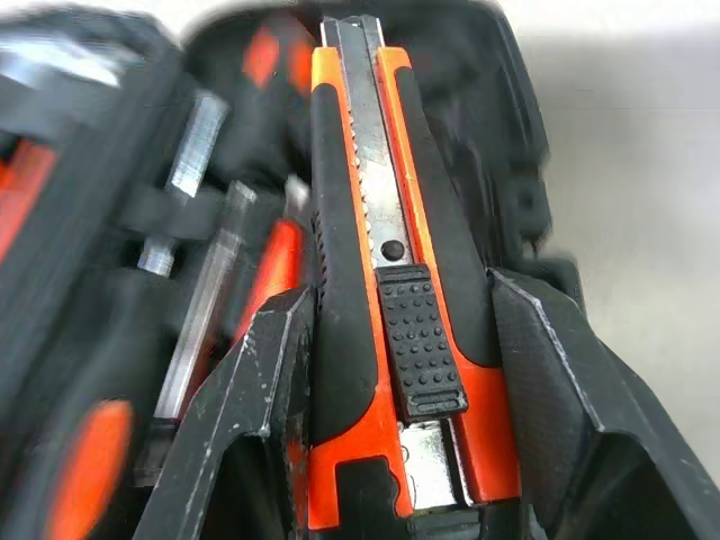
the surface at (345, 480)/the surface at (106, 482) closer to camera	surface at (345, 480)
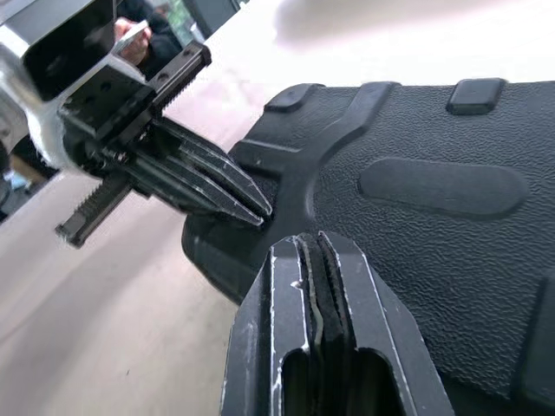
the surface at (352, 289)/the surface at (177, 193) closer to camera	surface at (352, 289)
